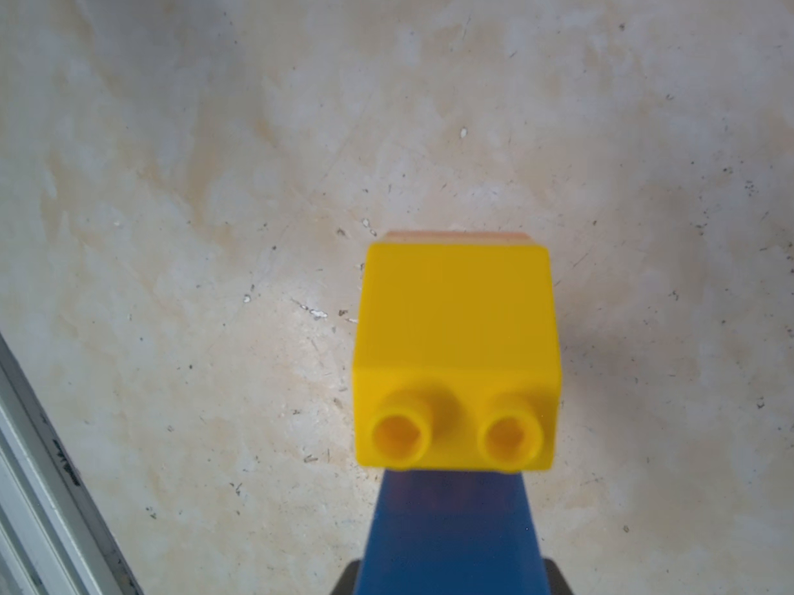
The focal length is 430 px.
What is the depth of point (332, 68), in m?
0.22
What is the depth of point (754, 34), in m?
0.18
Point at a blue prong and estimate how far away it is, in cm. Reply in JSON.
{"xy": [450, 555], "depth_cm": 7.9}
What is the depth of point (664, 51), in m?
0.19
